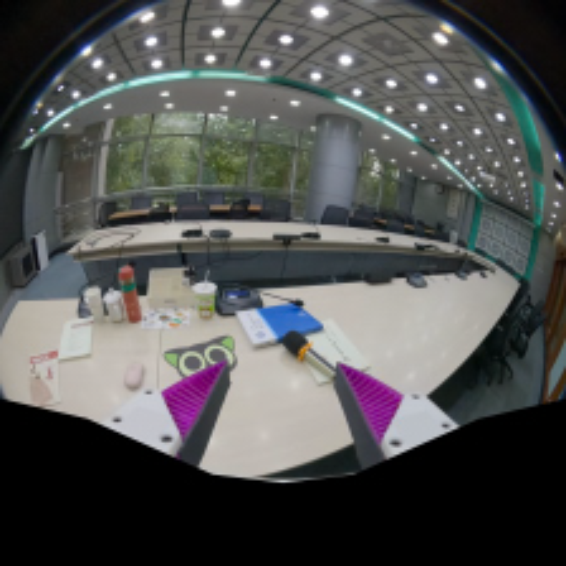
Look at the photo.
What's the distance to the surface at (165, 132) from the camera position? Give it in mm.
That's 3699 millimetres.
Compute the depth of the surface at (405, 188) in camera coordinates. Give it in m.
The surface at (405, 188) sits about 7.808 metres away.
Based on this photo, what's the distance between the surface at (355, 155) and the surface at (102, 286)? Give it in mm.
Approximately 4773 millimetres.
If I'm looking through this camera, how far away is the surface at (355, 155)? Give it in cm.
Close to 384.0 centimetres.
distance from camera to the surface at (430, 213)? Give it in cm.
I'd say 788.3 centimetres.
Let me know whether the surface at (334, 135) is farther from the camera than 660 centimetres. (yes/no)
no
